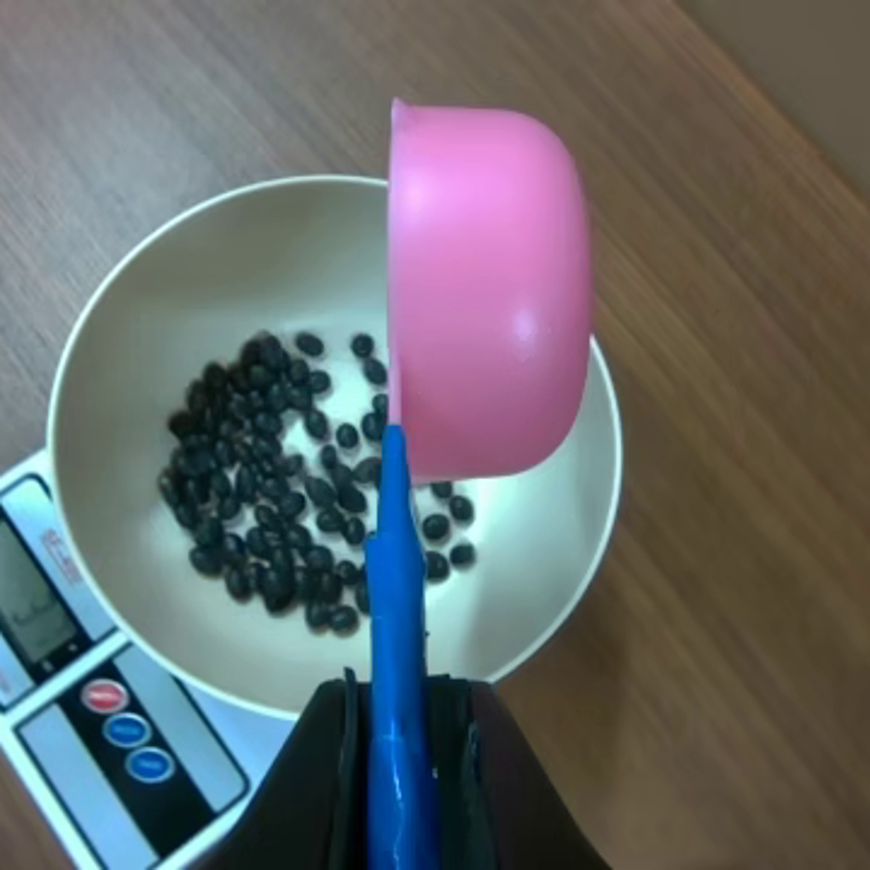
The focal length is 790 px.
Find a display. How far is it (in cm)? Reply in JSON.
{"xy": [37, 619], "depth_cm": 28.0}
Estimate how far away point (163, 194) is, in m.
0.357
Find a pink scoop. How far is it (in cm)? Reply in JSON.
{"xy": [486, 209], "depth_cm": 12.7}
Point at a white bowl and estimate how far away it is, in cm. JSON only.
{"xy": [262, 262], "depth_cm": 27.3}
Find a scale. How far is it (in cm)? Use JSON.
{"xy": [138, 757], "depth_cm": 27.0}
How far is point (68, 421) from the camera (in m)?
0.225
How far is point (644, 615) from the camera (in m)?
0.331
